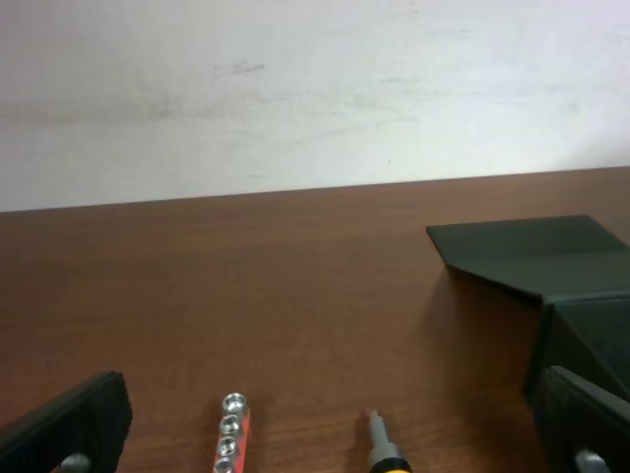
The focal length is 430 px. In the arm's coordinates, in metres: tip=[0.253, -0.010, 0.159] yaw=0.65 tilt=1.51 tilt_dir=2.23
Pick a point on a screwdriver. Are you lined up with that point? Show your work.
Screwdriver: at (375, 449)
Where the gripper would land if it went straight down: below the image
Error right in the image ≈ 0.020 m
Error up in the image ≈ 0.090 m
Image right, in the arm's axes = (cos(yaw), sin(yaw)) = (cos(0.65), sin(0.65)) = (0.796, 0.605)
Image up, in the arm's axes = (-sin(yaw), cos(yaw)) = (-0.605, 0.796)
Move = error right × image right + error up × image up = 0.020 × (0.796, 0.605) + 0.090 × (-0.605, 0.796) = (-0.039, 0.084) m
Target = tip + move = (0.253, -0.010) + (-0.039, 0.084) = (0.214, 0.074) m
Distance to move = √((-0.039)² + 0.084²) = 0.093 m
Lined up (within 0.02 m)? 0.093 ≥ 0.02, so no
